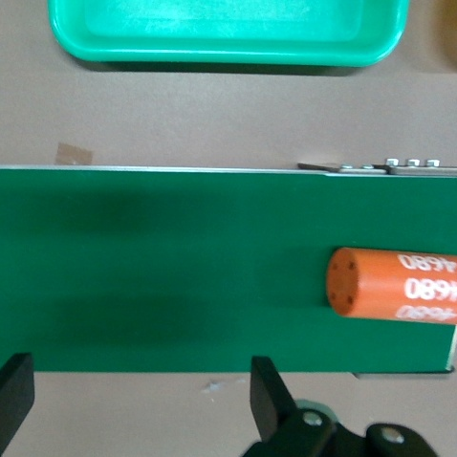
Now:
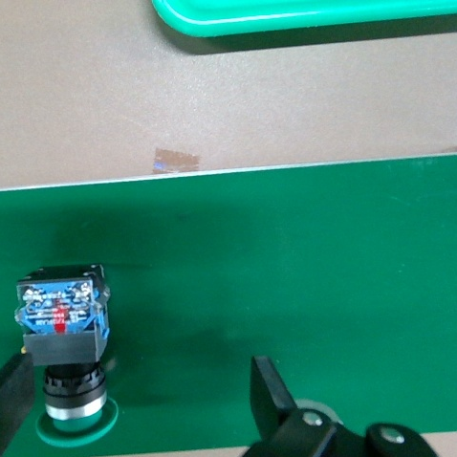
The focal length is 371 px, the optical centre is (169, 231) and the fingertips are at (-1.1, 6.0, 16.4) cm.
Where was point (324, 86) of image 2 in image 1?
[194, 106]
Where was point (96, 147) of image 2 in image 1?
[10, 137]
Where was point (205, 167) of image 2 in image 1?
[97, 162]
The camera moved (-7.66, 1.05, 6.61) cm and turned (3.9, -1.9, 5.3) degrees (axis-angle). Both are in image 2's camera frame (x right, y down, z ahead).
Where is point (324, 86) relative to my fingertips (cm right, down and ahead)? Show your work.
Same point in image 1: (194, 106)
Lens distortion: small
With the camera's turn undone = (194, 106) rotated by (-3.9, 1.9, -5.3) degrees = (195, 131)
Disparity in x = 195 - 324 = -129 px
Pixels from centre = 195 - 169 = 26 px
Depth = (focal length * move right - pixels from centre * move ahead) / disparity = (371 * (-7.66) - 26 * 6.61) / (-129) = (-2841.86 - 171.86) / (-129) = -3013.72 / (-129) = 23.4 cm
Right of the camera = (x - centre x) * depth / focal length = (324 - 169) * 23.4 / 371 = 9.8 cm
Down from the camera = (y - centre y) * depth / focal length = (86 - 231) * 23.4 / 371 = -9.1 cm
Offset = (right, down, depth) - fingertips = (9.8, -9.1, 23.4) - (-1.1, 6.0, 16.4) = (10.9, -15.1, 7.0) cm
Between the fingers? no
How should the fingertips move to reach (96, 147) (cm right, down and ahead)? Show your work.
Same point in image 1: (10, 137)
Lens distortion: small
With the camera's turn undone = (10, 137) rotated by (-3.9, 1.9, -5.3) degrees = (20, 179)
Disparity in x = 20 - 96 = -76 px
Pixels from centre = 20 - 169 = -149 px
Depth = (focal length * move right - pixels from centre * move ahead) / disparity = (371 * (-7.66) - (-149) * 6.61) / (-76) = (-2841.86 - (-984.89)) / (-76) = -1856.97 / (-76) = 24.4 cm
Right of the camera = (x - centre x) * depth / focal length = (96 - 169) * 24.4 / 371 = -4.8 cm
Down from the camera = (y - centre y) * depth / focal length = (147 - 231) * 24.4 / 371 = -5.5 cm
Offset = (right, down, depth) - fingertips = (-4.8, -5.5, 24.4) - (-1.1, 6.0, 16.4) = (-3.7, -11.5, 8.0) cm
Between the fingers? no
